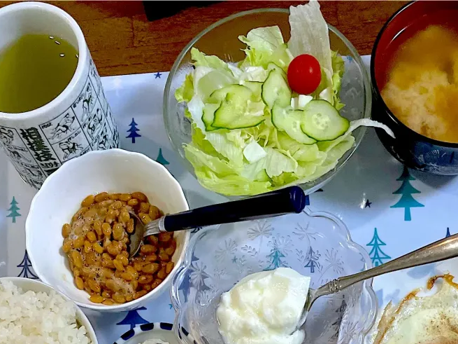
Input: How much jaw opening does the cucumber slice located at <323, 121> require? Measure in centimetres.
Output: about 3.3 centimetres
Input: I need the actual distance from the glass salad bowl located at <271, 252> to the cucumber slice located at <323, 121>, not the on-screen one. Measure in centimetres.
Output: about 9.8 centimetres
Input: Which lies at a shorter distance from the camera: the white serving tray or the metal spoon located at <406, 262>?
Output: the metal spoon
